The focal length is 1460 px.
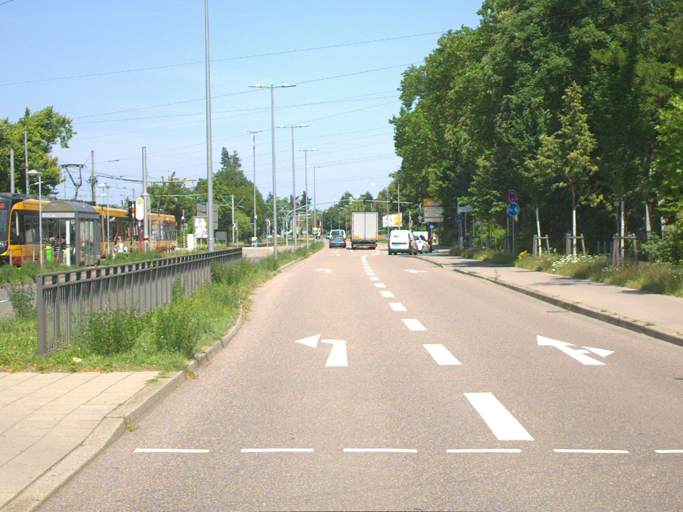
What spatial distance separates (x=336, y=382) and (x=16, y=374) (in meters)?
3.17

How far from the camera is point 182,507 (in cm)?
811

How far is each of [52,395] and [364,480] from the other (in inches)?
179

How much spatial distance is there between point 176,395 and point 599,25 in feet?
158

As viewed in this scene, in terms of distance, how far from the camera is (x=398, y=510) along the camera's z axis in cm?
791

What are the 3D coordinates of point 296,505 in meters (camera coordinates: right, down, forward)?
(-0.25, 1.37, 8.07)

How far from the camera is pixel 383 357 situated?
1753cm

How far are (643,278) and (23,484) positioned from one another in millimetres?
29697

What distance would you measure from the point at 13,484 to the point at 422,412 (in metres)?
4.52

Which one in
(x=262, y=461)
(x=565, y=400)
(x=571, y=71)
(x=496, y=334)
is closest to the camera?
(x=262, y=461)

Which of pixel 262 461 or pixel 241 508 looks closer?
pixel 241 508

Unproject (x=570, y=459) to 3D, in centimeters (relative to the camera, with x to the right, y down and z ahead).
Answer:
(151, 133, 963)

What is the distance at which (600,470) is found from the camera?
30.1ft

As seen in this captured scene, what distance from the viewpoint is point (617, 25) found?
60.4 meters

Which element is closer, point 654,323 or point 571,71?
point 654,323

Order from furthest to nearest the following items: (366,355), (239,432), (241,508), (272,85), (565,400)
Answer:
(272,85), (366,355), (565,400), (239,432), (241,508)

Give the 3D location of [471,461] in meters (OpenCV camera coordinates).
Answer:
(0.85, 1.34, 9.61)

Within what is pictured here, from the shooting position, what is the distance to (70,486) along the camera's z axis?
8445mm

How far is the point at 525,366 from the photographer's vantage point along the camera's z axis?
1634 centimetres

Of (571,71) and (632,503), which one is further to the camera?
(571,71)

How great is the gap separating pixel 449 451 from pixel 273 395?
145 inches

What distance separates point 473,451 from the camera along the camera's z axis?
393 inches

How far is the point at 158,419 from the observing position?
461 inches
